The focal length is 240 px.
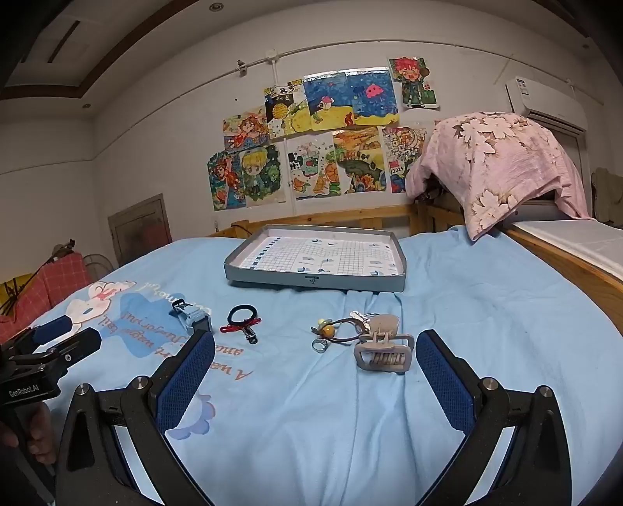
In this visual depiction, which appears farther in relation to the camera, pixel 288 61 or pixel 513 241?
pixel 288 61

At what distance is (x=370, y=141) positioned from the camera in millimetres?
1138

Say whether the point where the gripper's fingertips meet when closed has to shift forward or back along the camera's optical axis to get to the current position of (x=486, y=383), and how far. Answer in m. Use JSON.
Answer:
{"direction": "back", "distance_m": 0.072}

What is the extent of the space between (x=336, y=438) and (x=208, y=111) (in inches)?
67.23

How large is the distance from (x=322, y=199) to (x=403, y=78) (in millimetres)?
880

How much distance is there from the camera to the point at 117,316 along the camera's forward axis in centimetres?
31.9

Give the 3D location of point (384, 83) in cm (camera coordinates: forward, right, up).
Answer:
(100.6, 38.8, 99.0)

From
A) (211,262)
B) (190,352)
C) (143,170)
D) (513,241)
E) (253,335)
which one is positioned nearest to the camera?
(190,352)

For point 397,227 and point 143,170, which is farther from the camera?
point 143,170

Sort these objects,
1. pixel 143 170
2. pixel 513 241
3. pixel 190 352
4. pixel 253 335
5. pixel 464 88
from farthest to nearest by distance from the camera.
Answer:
pixel 143 170
pixel 464 88
pixel 513 241
pixel 253 335
pixel 190 352

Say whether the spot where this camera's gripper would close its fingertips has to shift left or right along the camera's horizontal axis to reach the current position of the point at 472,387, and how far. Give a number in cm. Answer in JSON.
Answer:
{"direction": "right", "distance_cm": 5.1}

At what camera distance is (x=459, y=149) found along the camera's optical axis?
0.505 metres

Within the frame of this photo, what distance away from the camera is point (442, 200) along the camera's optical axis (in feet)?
2.938

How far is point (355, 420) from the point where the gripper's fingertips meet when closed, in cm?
10.4

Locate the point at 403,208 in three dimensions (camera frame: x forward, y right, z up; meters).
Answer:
(1.178, 0.470, 0.283)

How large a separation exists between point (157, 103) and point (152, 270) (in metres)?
1.692

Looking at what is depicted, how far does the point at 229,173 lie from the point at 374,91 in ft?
3.230

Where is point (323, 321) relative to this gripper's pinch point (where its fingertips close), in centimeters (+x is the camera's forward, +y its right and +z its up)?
(19.4, 1.2, -4.4)

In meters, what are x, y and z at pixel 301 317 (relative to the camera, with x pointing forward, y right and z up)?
(0.360, -0.018, -0.083)

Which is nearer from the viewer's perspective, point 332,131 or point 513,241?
point 513,241

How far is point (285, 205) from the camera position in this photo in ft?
4.388

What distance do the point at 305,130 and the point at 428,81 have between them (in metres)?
0.793

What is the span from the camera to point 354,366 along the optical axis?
22.5 cm

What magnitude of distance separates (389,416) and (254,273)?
33.4 cm

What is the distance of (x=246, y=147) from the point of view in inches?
49.89

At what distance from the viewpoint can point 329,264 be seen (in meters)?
0.497

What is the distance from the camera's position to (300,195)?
4.279ft
